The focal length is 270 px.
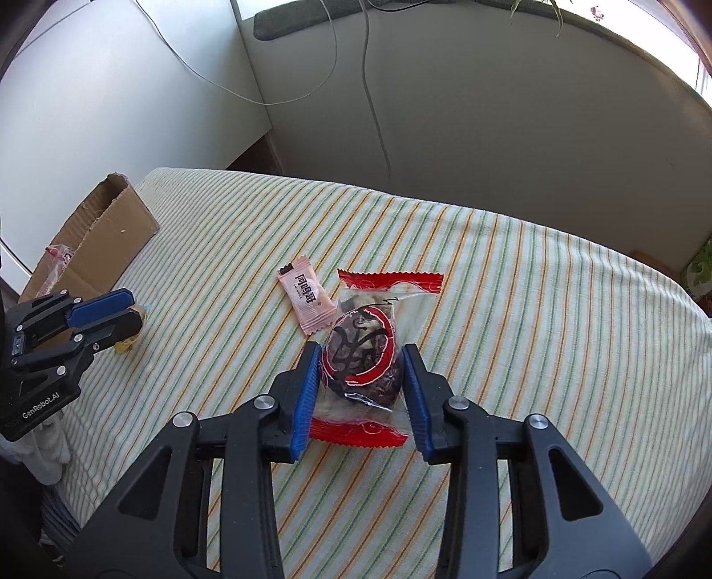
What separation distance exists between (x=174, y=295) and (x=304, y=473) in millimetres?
157

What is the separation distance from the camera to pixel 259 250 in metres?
0.19

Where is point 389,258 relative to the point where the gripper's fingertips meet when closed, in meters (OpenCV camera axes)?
(0.018, -0.050, 0.035)

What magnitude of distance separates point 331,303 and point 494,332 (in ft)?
0.29

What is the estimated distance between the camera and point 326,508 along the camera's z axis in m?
0.09

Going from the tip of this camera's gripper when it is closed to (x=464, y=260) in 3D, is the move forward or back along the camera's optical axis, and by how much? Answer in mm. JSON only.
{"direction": "forward", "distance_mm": 26}

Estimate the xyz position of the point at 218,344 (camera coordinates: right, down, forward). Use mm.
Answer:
(-85, 38, 150)

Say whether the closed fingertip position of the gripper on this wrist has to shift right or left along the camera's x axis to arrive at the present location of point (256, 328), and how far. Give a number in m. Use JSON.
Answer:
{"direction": "left", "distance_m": 0.061}

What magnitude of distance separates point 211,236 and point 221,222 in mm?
15

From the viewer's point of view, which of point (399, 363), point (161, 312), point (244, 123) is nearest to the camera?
point (399, 363)

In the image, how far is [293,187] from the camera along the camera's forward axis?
0.22m

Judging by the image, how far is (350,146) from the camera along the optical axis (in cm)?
54.8

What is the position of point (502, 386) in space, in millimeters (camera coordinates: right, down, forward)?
(70, 51, 112)

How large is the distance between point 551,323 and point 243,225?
0.733 ft

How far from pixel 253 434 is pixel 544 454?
8.0 cm

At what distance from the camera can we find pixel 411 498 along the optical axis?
0.09 meters

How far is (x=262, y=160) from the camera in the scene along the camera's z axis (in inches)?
26.45

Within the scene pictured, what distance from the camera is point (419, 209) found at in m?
0.18

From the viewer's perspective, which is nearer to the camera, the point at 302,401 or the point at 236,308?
the point at 302,401

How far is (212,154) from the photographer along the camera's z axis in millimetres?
483

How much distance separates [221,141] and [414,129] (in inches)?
15.92

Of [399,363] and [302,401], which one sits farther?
[399,363]

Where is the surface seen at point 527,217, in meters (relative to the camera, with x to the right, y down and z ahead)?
(0.348, -0.132, 0.474)

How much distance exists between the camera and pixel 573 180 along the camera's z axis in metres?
0.36

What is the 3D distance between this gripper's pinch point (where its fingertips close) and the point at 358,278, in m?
0.04

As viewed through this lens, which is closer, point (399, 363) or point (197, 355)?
point (399, 363)

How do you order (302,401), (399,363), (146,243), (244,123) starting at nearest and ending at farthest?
(302,401) < (399,363) < (146,243) < (244,123)
